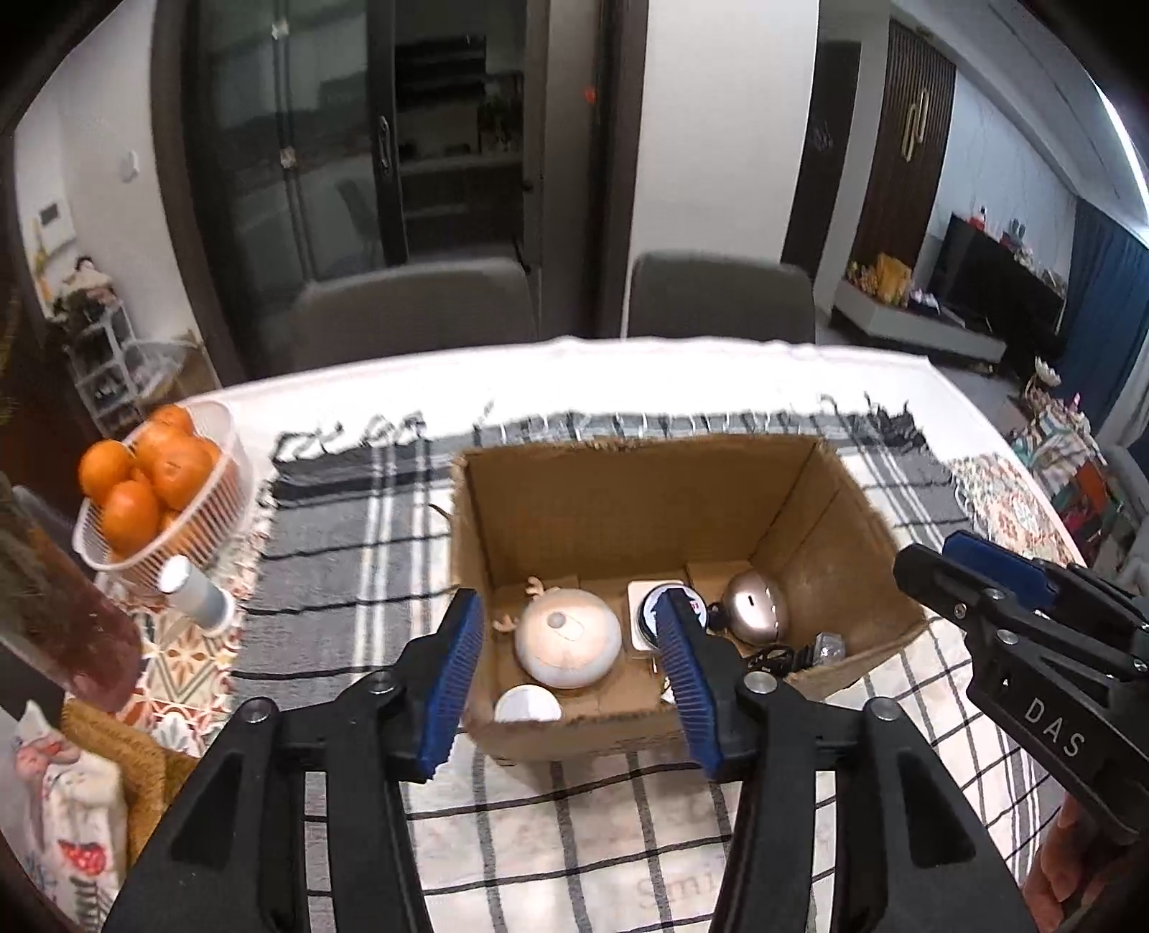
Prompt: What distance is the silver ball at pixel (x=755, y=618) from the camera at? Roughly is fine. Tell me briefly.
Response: Its depth is about 291 mm.

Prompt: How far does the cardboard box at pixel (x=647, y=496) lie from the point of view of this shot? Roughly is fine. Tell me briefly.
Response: I'd estimate 278 mm.

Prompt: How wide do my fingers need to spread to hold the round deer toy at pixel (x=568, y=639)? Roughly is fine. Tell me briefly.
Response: Approximately 70 mm.

